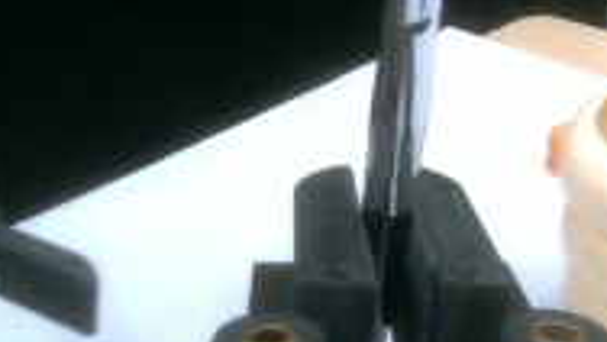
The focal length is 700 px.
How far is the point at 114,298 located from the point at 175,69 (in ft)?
1.865

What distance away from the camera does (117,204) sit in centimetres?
48.0

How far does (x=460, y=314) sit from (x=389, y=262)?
0.021m

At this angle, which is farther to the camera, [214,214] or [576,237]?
[214,214]

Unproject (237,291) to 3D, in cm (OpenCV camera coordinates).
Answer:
(-3.6, 6.5, 37.8)

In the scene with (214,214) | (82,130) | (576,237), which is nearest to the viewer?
(576,237)

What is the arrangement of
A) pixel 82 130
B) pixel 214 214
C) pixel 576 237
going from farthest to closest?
pixel 82 130 → pixel 214 214 → pixel 576 237

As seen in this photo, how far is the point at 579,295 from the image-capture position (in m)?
0.285

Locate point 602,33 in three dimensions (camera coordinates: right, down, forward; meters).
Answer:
(0.250, -0.115, 0.586)

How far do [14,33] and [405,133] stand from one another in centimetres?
79.2

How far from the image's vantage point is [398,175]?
9.1cm

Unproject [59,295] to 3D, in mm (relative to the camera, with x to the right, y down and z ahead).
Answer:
(-72, 37, 208)

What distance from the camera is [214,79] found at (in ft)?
3.169

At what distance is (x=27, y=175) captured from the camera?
2.763 feet

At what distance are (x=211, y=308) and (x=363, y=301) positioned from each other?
1.001 ft

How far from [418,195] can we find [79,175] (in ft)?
2.752

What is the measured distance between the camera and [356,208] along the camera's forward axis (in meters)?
0.095

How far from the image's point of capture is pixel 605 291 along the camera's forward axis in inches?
10.35

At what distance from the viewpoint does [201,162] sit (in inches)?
19.81

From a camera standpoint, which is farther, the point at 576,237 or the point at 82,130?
the point at 82,130

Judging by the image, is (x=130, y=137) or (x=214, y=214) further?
(x=130, y=137)

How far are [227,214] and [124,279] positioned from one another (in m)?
0.075

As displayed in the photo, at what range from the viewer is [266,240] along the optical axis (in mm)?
411
